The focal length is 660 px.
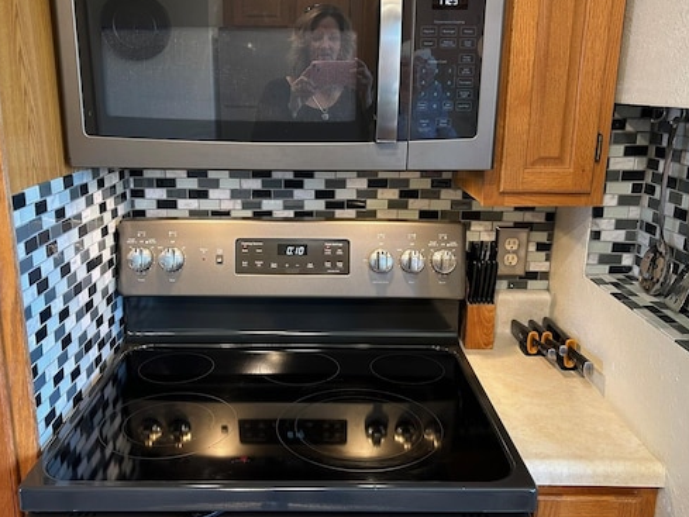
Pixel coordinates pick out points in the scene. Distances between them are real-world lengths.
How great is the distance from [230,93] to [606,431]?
37.6 inches

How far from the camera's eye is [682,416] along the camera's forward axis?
111cm

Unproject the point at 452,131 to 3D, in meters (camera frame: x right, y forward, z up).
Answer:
(0.21, 1.26, 0.24)

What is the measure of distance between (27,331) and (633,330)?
3.58ft

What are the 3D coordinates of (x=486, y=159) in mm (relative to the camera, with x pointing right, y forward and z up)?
(275, 1286, 191)

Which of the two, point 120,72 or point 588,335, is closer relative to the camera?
point 120,72

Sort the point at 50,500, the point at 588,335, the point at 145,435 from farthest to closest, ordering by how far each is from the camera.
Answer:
1. the point at 588,335
2. the point at 145,435
3. the point at 50,500

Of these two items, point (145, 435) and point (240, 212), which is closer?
point (145, 435)

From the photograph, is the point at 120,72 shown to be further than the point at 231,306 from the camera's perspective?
No

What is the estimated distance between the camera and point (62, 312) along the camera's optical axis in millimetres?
1205

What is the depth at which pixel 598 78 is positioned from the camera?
1.26 m

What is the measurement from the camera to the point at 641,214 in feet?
4.70

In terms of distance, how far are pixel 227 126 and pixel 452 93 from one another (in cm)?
43

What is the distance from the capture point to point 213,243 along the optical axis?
5.08 ft

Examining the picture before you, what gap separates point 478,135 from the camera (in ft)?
4.16

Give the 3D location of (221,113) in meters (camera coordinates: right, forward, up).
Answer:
(-0.23, 1.22, 0.27)

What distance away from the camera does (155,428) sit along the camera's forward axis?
1.27 m

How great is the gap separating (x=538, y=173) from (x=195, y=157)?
0.67 meters

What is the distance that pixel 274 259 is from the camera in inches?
61.5

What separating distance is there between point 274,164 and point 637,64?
27.4 inches

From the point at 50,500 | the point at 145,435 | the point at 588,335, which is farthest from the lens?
the point at 588,335

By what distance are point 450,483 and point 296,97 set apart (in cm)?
73

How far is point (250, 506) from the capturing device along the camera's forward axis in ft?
3.42
